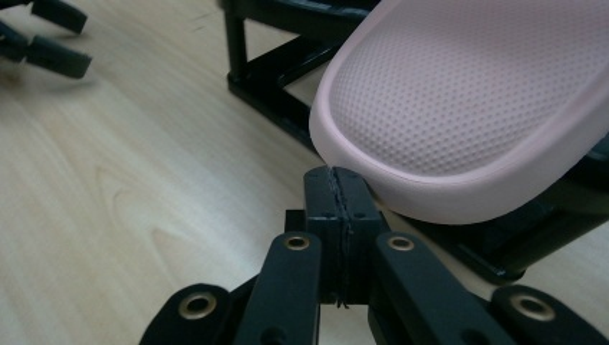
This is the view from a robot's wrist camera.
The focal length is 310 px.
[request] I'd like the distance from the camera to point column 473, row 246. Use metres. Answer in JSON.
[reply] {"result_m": 0.191}
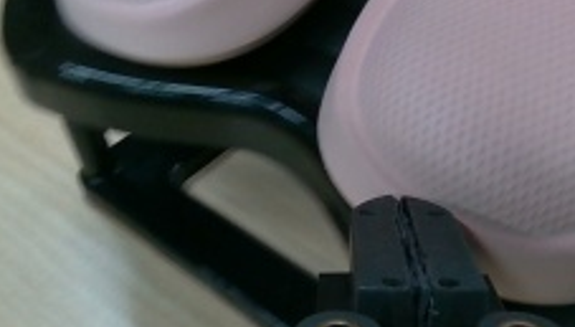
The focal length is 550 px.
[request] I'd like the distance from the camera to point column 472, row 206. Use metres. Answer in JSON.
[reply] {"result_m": 0.103}
